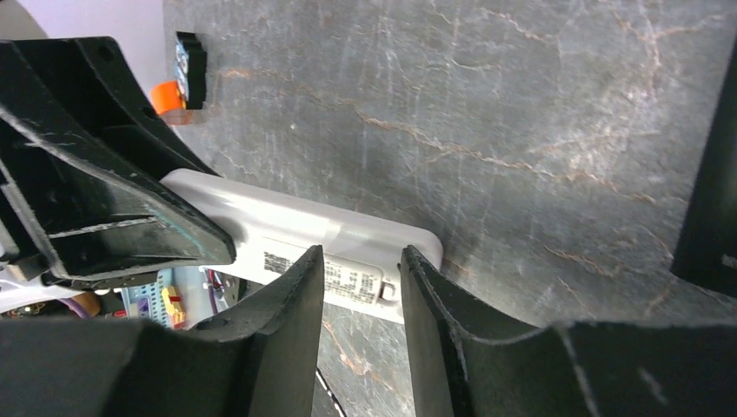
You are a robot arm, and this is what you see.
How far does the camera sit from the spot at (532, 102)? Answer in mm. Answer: About 123 mm
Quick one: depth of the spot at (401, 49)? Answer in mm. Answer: About 165 mm
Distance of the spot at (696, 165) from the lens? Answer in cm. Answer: About 9.3 cm
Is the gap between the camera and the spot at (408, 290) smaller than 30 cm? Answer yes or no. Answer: Yes
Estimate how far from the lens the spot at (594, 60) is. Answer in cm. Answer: About 10.6 cm
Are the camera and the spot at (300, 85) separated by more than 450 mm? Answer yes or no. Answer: No
